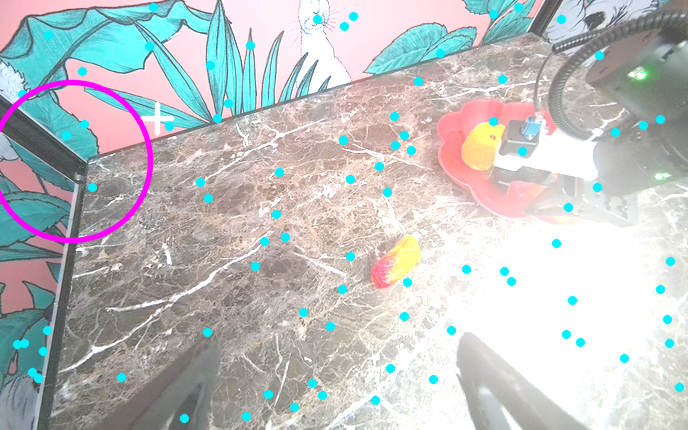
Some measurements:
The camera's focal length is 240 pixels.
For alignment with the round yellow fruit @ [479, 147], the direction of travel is right.
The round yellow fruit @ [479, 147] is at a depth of 38.1 centimetres.
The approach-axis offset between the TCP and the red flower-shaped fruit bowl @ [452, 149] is 37.3 centimetres.
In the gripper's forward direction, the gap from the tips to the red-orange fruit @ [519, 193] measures 25.0 centimetres.
